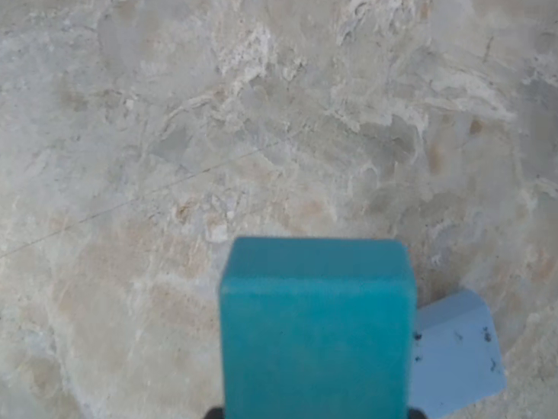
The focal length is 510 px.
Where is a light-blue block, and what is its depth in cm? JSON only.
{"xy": [315, 296], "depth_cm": 7.5}
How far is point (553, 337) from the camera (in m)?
0.187
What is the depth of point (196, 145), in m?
0.152
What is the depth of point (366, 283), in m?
0.076
